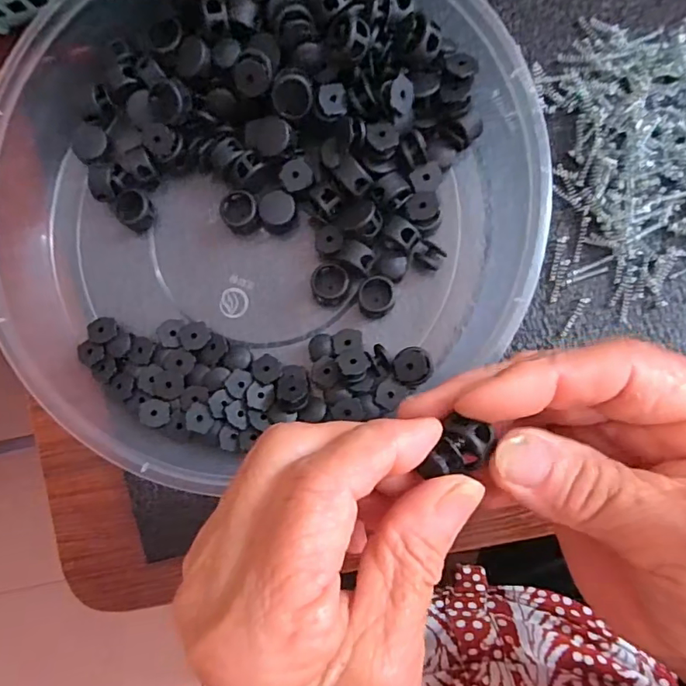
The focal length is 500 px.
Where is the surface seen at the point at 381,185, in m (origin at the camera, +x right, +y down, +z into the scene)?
(0.015, -0.067, 0.230)

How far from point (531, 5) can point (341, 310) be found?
16.3cm

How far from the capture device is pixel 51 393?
20.9 centimetres

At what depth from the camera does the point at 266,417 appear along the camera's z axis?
0.222 metres

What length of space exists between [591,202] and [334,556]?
0.200 meters

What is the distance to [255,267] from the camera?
9.61 inches

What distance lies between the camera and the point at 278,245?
0.808 ft

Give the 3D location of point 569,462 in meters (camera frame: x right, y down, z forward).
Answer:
(0.066, 0.036, 0.147)

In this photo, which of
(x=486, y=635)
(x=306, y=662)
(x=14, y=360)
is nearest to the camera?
(x=306, y=662)

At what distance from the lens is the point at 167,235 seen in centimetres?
24.7

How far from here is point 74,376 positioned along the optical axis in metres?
0.225

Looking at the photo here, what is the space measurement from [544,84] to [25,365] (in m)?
0.262

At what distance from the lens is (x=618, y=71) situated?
0.237 meters

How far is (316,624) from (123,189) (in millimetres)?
216

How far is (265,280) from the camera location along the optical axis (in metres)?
0.243

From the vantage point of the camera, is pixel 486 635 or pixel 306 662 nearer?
pixel 306 662

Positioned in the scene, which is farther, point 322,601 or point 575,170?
point 575,170

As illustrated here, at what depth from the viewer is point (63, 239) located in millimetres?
247

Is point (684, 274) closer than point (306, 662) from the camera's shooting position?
No

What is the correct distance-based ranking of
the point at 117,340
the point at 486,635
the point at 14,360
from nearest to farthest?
the point at 14,360 < the point at 117,340 < the point at 486,635

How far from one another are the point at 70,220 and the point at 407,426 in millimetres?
207

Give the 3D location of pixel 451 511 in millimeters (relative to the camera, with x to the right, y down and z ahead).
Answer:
(30, 49, 138)

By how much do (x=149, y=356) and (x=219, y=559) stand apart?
0.439 feet
